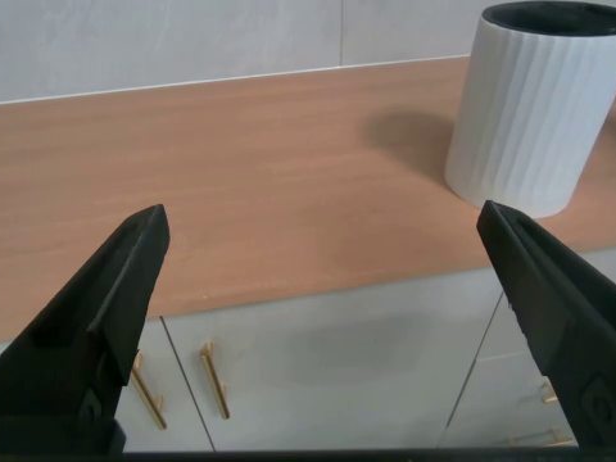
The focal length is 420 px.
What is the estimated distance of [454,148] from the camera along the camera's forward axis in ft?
1.685

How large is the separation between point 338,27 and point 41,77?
58.2cm

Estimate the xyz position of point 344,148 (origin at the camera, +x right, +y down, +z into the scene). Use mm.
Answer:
(53, -120, 610)

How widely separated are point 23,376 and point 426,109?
0.724 meters

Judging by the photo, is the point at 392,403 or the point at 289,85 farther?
the point at 289,85

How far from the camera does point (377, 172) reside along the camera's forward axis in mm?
555

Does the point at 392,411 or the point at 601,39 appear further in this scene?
the point at 392,411

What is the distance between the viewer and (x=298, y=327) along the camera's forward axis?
44.1cm

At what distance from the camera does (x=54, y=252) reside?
44.3 centimetres

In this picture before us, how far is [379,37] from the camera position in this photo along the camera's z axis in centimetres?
85.6

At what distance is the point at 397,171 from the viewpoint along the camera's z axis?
557mm

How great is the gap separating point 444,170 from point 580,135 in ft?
0.549

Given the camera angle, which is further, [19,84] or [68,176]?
[19,84]

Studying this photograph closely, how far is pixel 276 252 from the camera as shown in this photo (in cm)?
43.8

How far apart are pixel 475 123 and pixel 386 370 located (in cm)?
33.6

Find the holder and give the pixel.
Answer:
(542, 109)

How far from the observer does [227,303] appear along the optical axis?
1.269 feet

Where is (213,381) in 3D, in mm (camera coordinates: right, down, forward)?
(-107, 171, 465)
